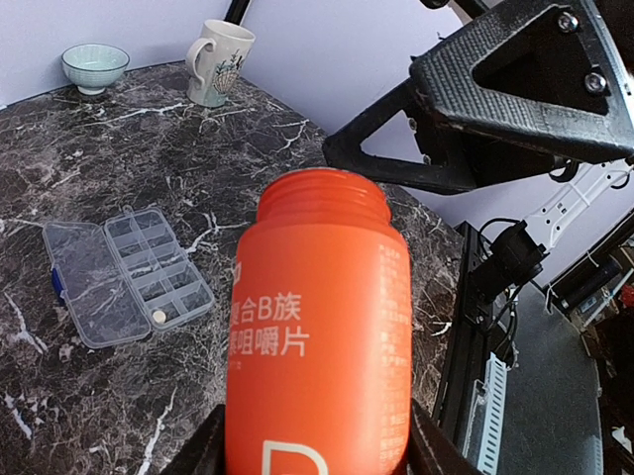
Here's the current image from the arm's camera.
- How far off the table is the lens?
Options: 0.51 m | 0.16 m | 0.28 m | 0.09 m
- 0.28 m
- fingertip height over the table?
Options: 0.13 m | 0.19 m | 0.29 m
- 0.19 m
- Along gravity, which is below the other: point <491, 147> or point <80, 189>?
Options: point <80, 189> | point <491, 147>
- point <80, 189>
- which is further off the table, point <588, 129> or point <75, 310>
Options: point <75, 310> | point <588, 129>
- point <588, 129>
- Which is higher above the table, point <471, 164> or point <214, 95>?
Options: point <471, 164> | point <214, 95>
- point <471, 164>
